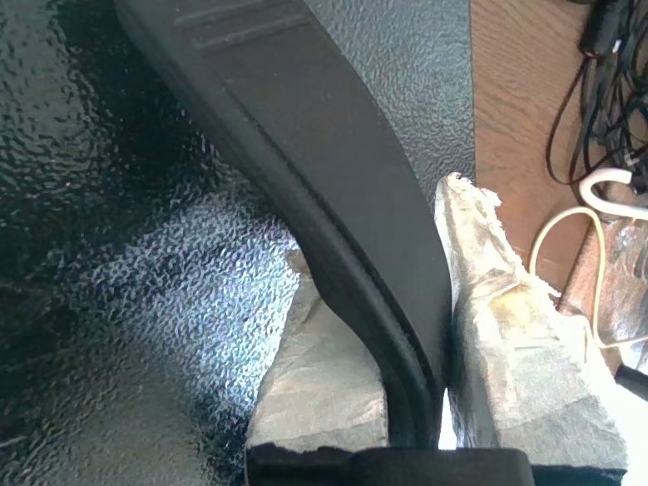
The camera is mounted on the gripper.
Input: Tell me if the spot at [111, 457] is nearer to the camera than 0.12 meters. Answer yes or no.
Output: no
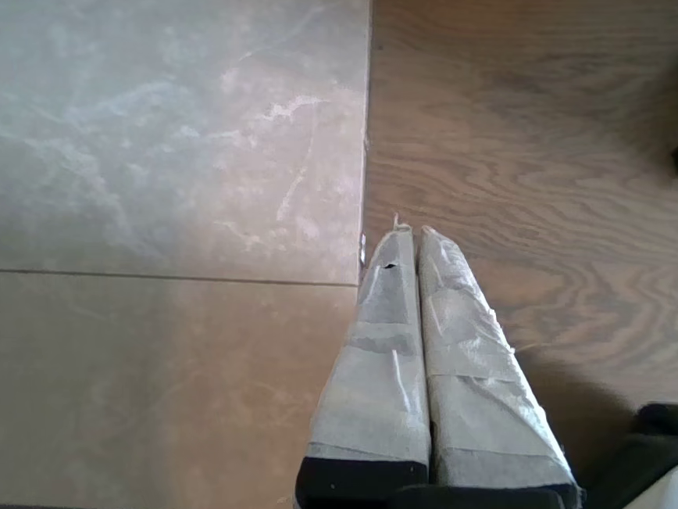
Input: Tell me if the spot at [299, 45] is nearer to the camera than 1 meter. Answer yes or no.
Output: yes
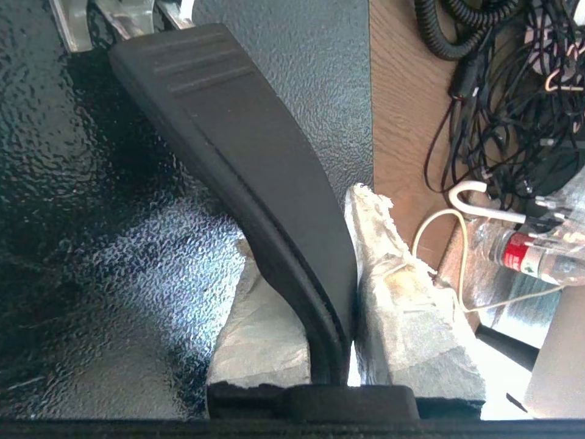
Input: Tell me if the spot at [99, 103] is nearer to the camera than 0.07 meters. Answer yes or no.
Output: no
